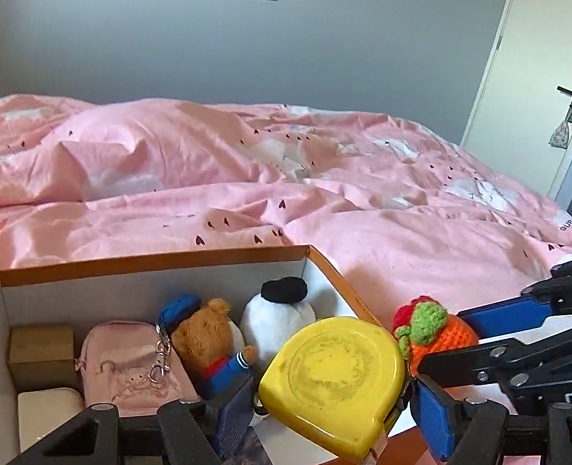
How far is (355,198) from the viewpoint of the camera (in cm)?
72.5

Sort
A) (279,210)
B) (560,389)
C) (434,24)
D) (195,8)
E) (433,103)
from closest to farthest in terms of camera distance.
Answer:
(560,389)
(279,210)
(195,8)
(434,24)
(433,103)

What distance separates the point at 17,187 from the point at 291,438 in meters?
0.553

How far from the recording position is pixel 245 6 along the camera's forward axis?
178.9 cm

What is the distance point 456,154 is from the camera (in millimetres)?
1328

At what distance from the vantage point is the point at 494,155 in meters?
2.301

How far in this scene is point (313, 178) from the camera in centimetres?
77.3

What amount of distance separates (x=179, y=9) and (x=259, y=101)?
26.30 inches

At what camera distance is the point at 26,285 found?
278mm

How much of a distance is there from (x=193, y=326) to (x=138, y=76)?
183.2cm

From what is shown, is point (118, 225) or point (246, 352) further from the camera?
point (118, 225)

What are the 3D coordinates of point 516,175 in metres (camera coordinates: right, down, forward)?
(1.384, -0.388, 2.154)

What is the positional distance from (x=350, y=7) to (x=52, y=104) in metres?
1.622

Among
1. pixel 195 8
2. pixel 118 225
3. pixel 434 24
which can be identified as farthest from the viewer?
pixel 434 24

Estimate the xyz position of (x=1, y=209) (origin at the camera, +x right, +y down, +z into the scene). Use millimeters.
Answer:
(-432, -51, 497)

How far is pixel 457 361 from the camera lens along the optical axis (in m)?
0.161

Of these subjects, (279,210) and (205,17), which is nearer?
(279,210)

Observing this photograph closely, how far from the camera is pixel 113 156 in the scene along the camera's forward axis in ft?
2.008

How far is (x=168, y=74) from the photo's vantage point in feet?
6.052

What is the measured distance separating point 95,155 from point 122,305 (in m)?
0.376

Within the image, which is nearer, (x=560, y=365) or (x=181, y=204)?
(x=560, y=365)

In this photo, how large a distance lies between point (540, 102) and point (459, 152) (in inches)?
44.66

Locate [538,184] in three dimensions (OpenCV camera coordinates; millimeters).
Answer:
(1455, -325, 2006)
